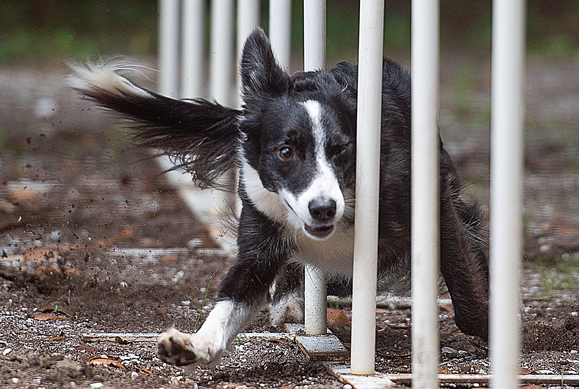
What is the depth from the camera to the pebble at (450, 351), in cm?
598.4
